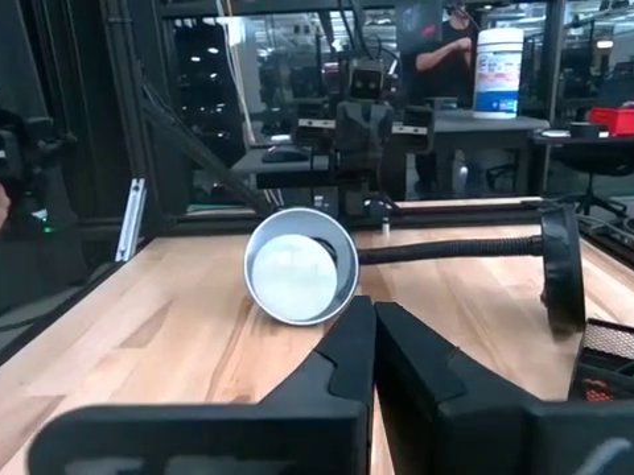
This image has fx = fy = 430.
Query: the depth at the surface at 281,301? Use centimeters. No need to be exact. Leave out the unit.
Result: 46
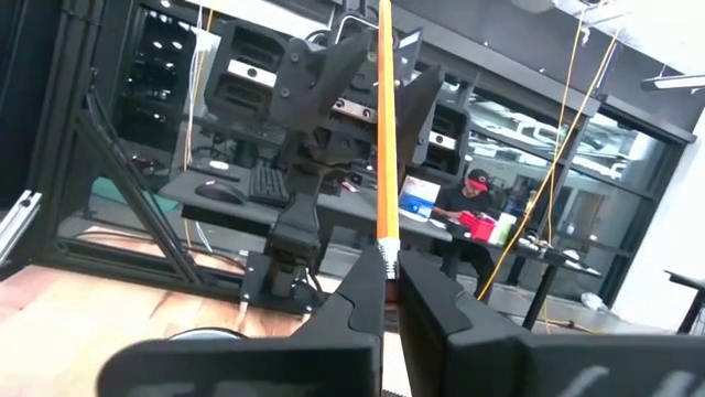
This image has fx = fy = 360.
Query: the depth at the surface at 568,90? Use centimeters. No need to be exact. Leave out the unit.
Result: 380
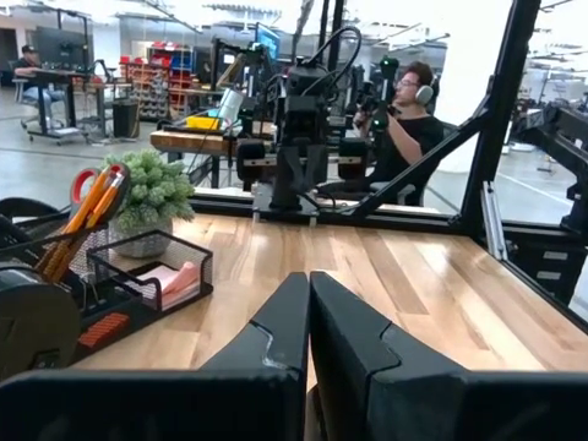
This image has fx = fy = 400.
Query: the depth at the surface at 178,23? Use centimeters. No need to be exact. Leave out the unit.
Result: 469
